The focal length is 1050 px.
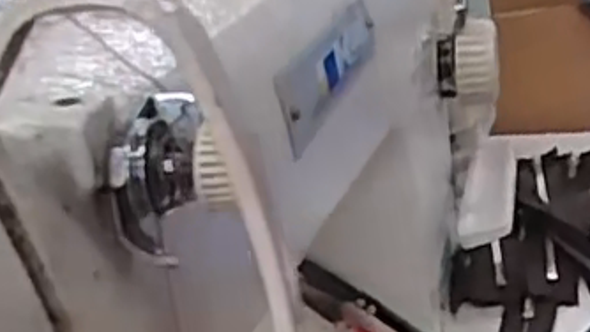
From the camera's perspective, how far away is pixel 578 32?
683 mm

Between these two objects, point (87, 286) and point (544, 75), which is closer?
point (87, 286)

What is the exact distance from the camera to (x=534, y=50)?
0.637m

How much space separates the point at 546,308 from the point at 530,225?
7.2 centimetres

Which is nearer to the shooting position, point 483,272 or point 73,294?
point 73,294

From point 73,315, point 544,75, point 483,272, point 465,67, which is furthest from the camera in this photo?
point 544,75

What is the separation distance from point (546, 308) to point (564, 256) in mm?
52

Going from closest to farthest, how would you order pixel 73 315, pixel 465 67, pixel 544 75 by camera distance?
1. pixel 73 315
2. pixel 465 67
3. pixel 544 75

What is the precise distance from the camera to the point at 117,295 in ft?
0.588

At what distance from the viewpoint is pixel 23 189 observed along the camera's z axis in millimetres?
162

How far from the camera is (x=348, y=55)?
1.078ft

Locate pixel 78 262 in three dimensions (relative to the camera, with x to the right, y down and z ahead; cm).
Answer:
(-3.6, 1.6, 17.2)

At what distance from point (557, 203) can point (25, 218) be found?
0.518 meters

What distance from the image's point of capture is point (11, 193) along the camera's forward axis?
160 millimetres

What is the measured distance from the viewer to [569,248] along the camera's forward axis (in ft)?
1.858

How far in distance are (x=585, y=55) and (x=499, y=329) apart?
246mm

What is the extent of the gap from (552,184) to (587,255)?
103 mm

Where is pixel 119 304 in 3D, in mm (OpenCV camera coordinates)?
(-30, 24, 179)

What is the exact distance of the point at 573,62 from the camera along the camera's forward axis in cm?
67.8

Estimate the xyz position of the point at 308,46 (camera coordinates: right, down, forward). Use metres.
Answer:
(0.004, -0.033, 0.294)

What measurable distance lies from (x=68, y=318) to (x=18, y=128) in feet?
0.107

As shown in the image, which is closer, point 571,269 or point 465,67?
point 465,67

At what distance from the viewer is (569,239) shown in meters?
0.572
